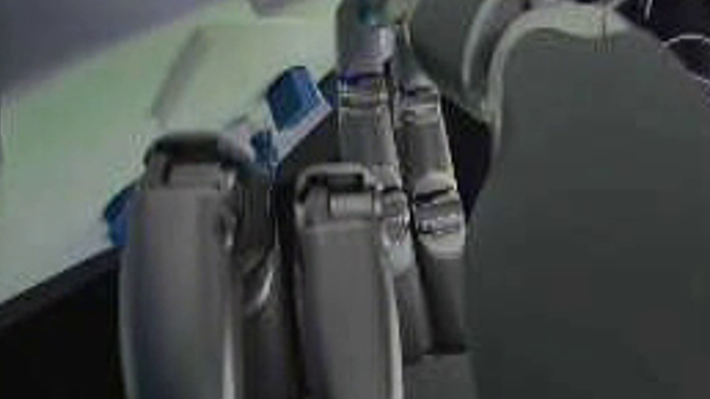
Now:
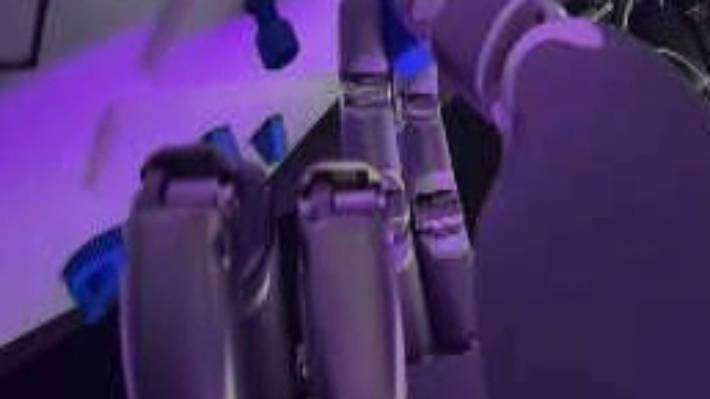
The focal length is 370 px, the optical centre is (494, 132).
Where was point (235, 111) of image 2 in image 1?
[313, 51]
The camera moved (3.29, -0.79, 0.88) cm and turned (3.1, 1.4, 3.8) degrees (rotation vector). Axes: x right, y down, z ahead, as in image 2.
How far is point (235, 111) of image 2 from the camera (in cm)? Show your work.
Same point in image 1: (313, 51)
Lens distortion: too large to triangulate
Depth by eye ≈ 15.0 cm
